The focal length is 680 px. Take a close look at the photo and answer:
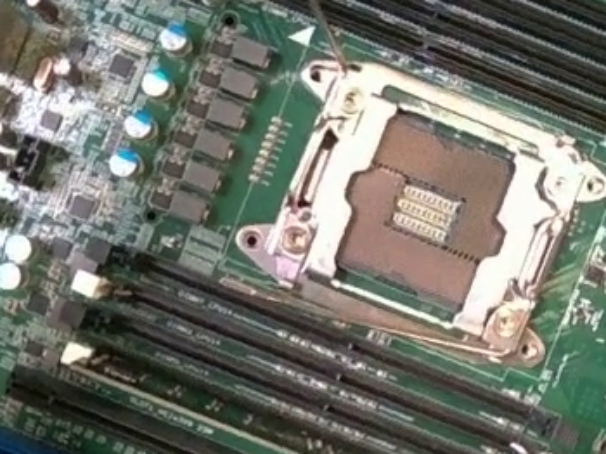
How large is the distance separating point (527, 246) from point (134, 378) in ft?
0.42

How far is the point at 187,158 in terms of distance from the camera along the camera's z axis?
0.21 metres

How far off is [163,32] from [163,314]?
0.284 ft

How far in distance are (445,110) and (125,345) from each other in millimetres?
125

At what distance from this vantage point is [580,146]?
21.8cm

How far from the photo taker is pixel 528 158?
214 mm

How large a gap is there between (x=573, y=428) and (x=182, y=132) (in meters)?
0.15

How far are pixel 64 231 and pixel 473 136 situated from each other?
13.1cm

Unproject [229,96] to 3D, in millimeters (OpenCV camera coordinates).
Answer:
(-23, -41, 216)

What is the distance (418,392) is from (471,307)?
3.2cm

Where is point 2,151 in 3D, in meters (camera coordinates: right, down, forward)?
(-0.095, -0.024, 0.213)

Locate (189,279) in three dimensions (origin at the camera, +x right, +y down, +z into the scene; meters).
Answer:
(-0.035, 0.016, 0.208)

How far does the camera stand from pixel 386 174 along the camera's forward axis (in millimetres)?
215

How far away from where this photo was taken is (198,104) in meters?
0.21

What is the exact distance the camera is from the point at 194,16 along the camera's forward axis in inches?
8.56

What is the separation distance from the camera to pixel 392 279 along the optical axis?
21.3cm

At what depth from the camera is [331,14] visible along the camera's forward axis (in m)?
0.21

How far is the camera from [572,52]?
0.22m
